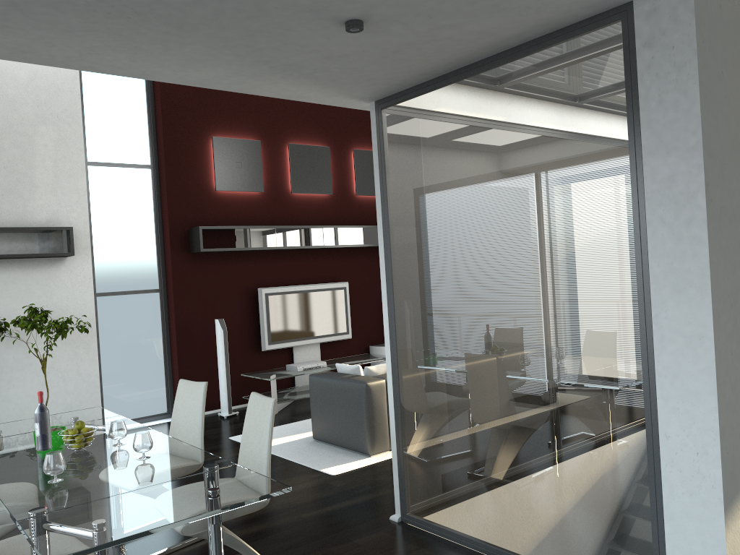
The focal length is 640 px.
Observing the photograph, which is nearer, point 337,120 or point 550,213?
point 550,213

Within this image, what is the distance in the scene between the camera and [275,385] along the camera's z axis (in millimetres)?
7662

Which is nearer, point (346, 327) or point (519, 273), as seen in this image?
point (519, 273)

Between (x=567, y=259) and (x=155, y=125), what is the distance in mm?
6173

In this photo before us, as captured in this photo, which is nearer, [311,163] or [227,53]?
[227,53]

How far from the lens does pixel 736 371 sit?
8.78 feet

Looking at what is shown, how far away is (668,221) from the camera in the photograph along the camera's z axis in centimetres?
267

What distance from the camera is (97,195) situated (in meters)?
7.35

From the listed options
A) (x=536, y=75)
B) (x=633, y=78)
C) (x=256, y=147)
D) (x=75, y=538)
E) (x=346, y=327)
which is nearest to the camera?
(x=75, y=538)

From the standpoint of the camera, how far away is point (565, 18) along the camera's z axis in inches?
114

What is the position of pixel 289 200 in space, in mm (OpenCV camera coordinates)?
(-1096, -1046, 8713)

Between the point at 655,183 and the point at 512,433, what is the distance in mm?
1472

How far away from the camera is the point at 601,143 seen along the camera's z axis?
2893 mm

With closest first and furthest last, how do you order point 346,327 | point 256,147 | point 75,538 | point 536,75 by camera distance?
point 75,538 → point 536,75 → point 256,147 → point 346,327

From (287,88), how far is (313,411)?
342 cm

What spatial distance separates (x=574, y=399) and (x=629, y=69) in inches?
60.0

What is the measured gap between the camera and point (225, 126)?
8148 millimetres

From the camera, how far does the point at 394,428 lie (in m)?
4.12

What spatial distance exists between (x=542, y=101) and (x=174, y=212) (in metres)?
5.57

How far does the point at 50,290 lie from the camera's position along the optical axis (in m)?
6.81

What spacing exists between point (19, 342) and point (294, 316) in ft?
10.6

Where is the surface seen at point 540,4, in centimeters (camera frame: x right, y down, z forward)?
(73, -116, 272)

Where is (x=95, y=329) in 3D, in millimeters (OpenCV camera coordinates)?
(-3033, 579, 7087)
